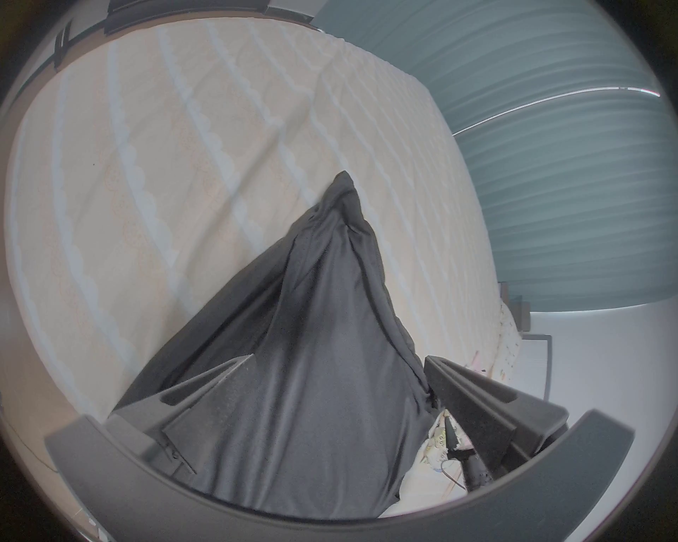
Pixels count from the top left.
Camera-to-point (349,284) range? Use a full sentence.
The distance between the lens and point (349,284) is 204 mm.
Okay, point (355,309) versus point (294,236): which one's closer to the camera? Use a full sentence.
Between point (355,309) and point (294,236), the one that comes first in depth is point (294,236).
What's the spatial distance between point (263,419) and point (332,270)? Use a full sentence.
Measured point to point, point (263,419) and point (332,270) are 164 mm apart.
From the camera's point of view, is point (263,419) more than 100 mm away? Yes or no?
Yes.
